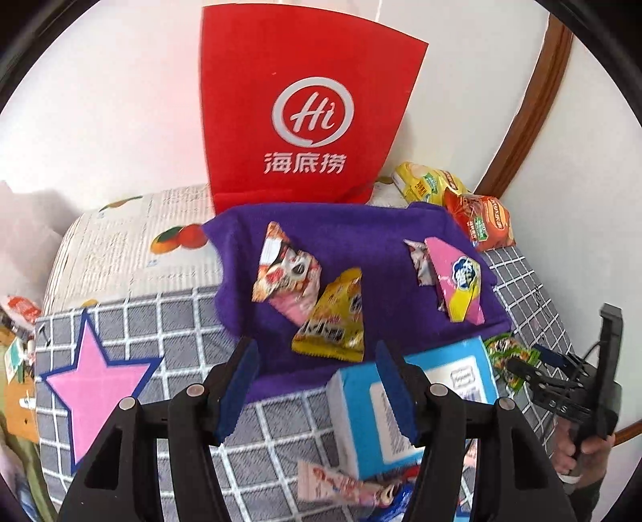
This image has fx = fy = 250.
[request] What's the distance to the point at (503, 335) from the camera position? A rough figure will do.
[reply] Roughly 25 centimetres
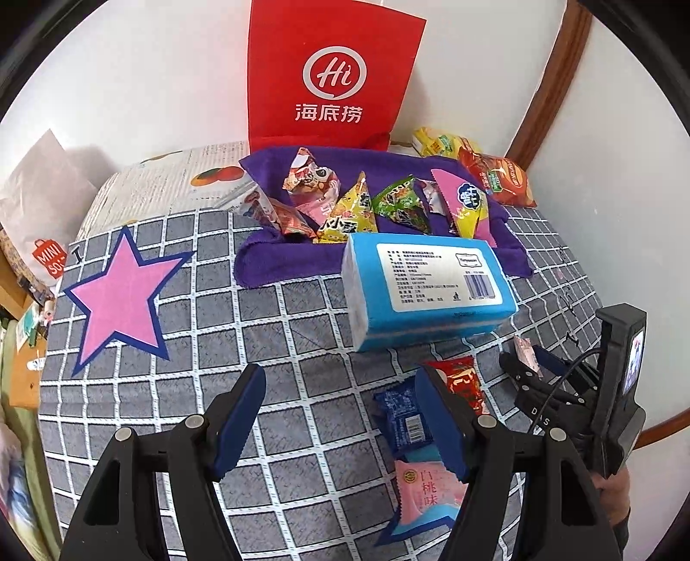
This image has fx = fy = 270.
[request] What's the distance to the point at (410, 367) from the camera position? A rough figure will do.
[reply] Roughly 22 centimetres
